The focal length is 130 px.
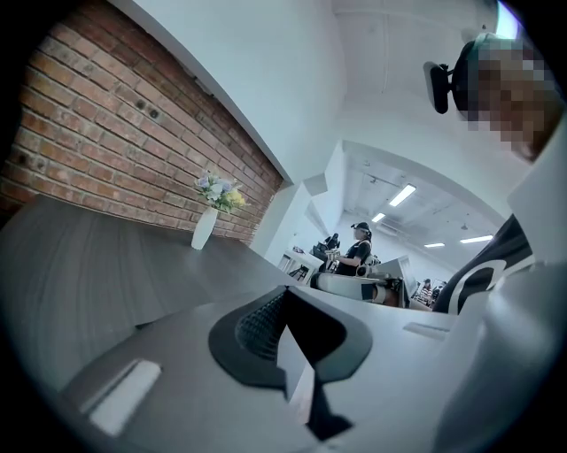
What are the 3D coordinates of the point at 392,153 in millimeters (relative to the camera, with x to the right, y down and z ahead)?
(1062, -706, 1025)

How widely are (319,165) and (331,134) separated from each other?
40.9 cm

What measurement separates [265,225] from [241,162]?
0.62m

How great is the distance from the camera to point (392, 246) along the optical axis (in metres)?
4.34

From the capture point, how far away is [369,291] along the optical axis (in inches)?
5.62

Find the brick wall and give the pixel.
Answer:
(107,151)

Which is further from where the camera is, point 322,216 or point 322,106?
point 322,216

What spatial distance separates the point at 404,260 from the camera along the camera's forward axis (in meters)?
0.17

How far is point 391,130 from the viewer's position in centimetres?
104.2

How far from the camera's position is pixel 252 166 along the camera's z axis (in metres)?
0.89

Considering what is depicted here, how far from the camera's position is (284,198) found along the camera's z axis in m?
1.23

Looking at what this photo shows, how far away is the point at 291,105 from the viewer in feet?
2.39

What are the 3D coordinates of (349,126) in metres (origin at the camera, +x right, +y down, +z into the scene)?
(0.724, -1.098, 1.220)

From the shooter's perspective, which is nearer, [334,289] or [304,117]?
[334,289]

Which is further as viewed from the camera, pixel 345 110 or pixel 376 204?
pixel 376 204

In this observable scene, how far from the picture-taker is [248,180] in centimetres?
92.0

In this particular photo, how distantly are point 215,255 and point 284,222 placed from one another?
29.37 inches

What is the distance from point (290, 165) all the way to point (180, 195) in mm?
800
